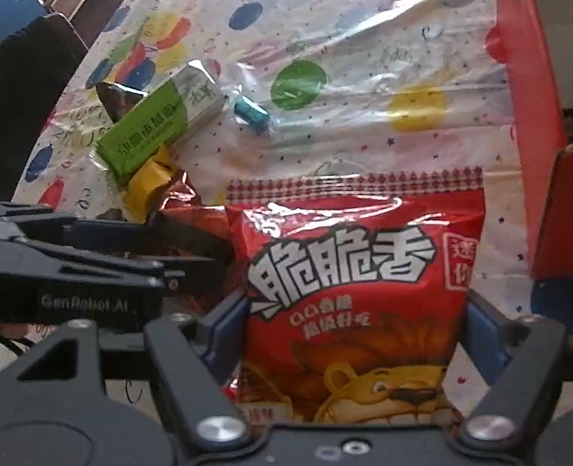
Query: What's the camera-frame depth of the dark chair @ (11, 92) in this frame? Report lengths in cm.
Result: Around 62.3 cm
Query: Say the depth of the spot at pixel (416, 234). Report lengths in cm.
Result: Around 12.9 cm
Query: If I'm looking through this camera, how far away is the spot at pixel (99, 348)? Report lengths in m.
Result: Around 0.083 m
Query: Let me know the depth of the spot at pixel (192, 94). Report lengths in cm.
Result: Around 34.1 cm
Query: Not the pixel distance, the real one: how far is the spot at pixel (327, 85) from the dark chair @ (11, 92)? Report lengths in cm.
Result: Around 57.9 cm
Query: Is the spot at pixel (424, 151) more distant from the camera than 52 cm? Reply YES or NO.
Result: NO
